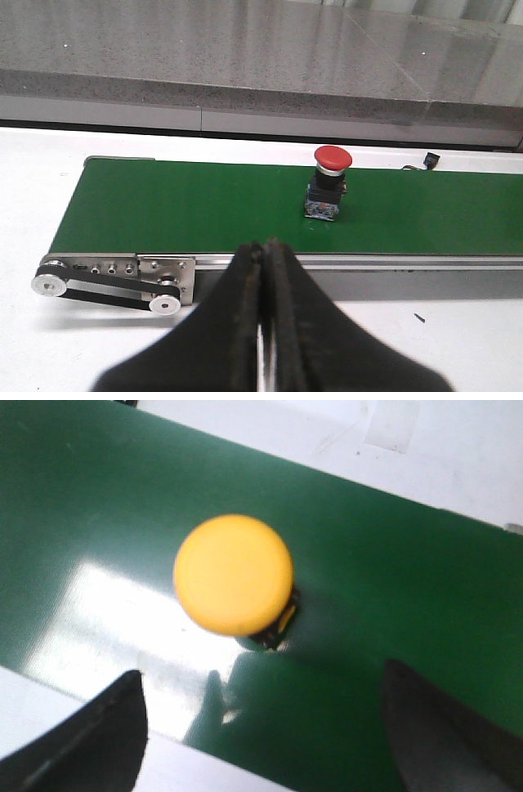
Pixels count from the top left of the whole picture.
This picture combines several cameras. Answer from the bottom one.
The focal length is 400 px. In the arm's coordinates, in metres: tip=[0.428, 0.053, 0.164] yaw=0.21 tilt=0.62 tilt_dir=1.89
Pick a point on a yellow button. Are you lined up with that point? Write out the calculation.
Yellow button: pixel (233, 574)
Going straight down, the gripper lands at: (278, 694)
Offset right in the image ≈ -0.006 m
Offset up in the image ≈ 0.032 m
Image right, in the arm's axes = (cos(yaw), sin(yaw)) = (cos(0.21), sin(0.21)) = (0.978, 0.208)
Image up, in the arm's axes = (-sin(yaw), cos(yaw)) = (-0.208, 0.978)
Move = offset right × image right + offset up × image up = -0.006 × (0.978, 0.208) + 0.032 × (-0.208, 0.978) = (-0.013, 0.030) m
Goal = tip + move = (0.428, 0.053) + (-0.013, 0.030) = (0.415, 0.083) m
Length of the move = √((-0.013)² + 0.030²) = 0.033 m
Lined up (within 0.02 m)? 0.033 ≥ 0.02, so no
